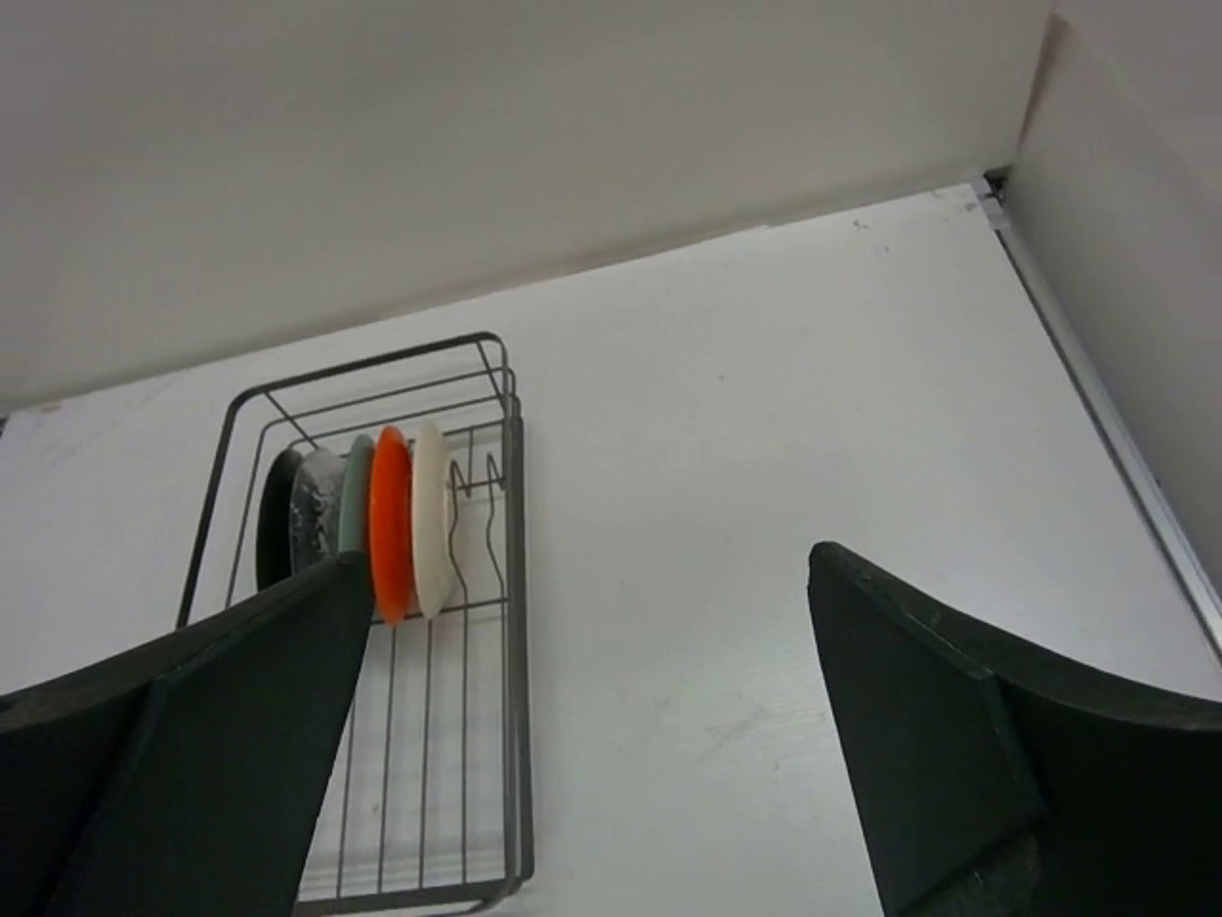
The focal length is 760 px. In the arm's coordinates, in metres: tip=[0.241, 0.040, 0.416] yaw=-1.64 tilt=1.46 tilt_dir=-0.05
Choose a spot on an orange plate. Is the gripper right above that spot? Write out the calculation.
Orange plate: pixel (392, 463)
Going straight down, the gripper lands at: (762, 834)
Error right in the image: about -0.218 m
Error up in the image: about 0.228 m
Image right, in the arm's axes = (cos(yaw), sin(yaw)) = (cos(-1.64), sin(-1.64)) = (-0.069, -0.998)
Image up, in the arm's axes = (-sin(yaw), cos(yaw)) = (0.998, -0.069)
Move = error right * image right + error up * image up = -0.218 * (-0.069, -0.998) + 0.228 * (0.998, -0.069) = (0.243, 0.202) m
New position = tip + move = (0.241, 0.040) + (0.243, 0.202) = (0.484, 0.242) m
Length of the move = sqrt(0.243^2 + 0.202^2) = 0.316 m
Lined up (within 0.02 m)? 0.316 >= 0.02, so no
